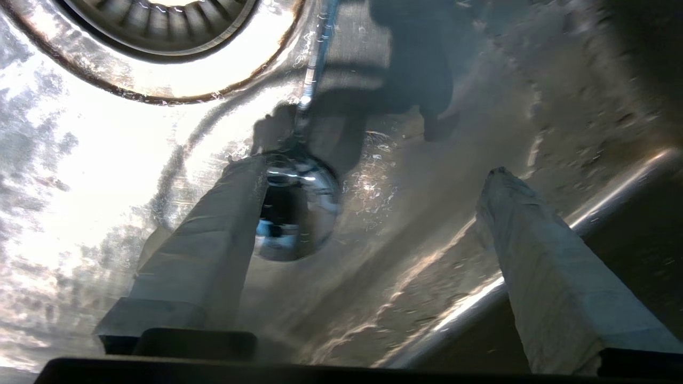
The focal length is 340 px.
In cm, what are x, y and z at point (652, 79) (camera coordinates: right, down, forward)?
(14.1, -5.2, 15.5)

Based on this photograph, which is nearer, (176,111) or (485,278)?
(176,111)

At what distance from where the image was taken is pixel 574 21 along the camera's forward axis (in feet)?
0.48

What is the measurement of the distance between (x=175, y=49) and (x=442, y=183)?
13.9 centimetres

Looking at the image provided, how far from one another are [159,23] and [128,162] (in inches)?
2.51

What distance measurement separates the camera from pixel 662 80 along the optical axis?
0.15m

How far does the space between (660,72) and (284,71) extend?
0.17 meters

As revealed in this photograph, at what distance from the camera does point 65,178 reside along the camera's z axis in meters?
0.16

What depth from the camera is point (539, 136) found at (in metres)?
0.17

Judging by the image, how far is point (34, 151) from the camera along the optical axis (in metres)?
0.15

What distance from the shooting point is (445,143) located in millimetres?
171

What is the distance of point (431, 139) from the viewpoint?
16.9 cm

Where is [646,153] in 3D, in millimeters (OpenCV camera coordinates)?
(159, -21, 179)

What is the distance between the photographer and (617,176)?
0.18 meters

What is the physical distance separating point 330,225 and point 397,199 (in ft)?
0.12

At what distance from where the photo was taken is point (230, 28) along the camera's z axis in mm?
143

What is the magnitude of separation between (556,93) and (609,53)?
2.5cm

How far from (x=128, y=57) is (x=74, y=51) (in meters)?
0.02

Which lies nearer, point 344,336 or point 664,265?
point 664,265

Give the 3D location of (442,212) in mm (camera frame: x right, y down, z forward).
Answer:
(54, 11, 188)
